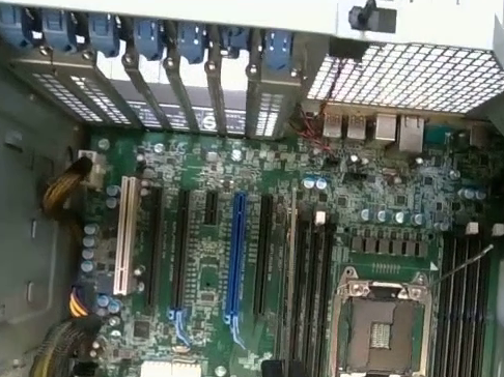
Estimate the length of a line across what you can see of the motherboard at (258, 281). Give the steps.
Physical span ≈ 31.7 cm
Edge pixels: (78, 284), (490, 278)
Apparent span = √((490 - 78)² + (284 - 278)²) = 412 px
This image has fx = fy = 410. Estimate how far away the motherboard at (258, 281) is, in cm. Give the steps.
Depth = focal length × physical span / apparent span = 410 × 31.7 / 412 = 31.5 cm
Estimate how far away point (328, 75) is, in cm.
23.1
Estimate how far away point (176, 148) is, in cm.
30.9
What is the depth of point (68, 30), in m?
0.18
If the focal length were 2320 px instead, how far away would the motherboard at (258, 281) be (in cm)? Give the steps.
Depth = focal length × physical span / apparent span = 2320 × 31.7 / 412 = 178.5 cm
